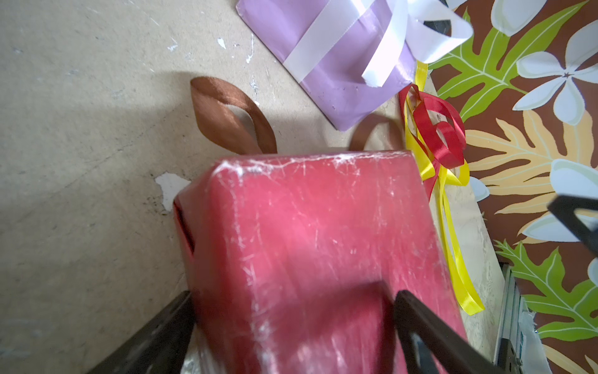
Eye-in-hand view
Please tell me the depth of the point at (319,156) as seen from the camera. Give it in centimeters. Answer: 8.5 centimeters
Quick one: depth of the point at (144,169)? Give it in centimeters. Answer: 11.2 centimeters
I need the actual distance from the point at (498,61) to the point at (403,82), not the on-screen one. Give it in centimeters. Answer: 46.1 centimeters
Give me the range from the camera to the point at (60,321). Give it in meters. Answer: 0.084 meters
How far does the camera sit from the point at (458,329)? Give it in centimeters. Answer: 12.6 centimeters
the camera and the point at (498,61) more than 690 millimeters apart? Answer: No
